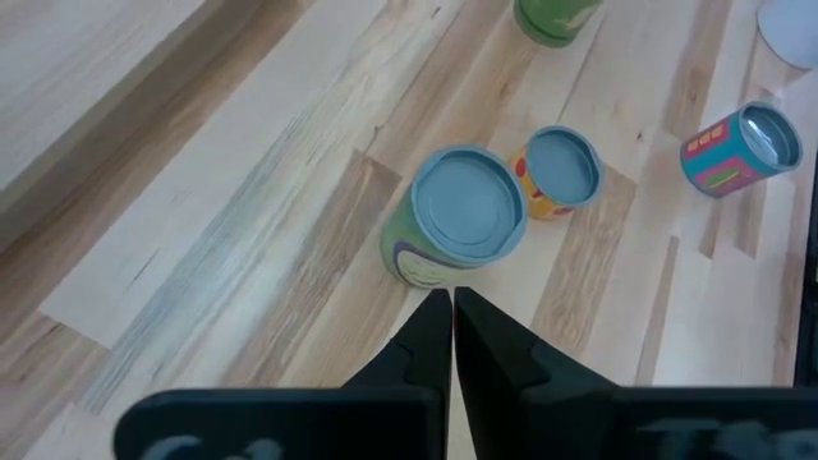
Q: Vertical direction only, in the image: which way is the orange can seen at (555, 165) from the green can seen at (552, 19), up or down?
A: down
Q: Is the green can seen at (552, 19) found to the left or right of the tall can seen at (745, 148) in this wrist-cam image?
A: left
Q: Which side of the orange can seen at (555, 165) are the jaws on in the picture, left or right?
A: left
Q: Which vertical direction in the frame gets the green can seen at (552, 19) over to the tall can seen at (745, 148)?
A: down
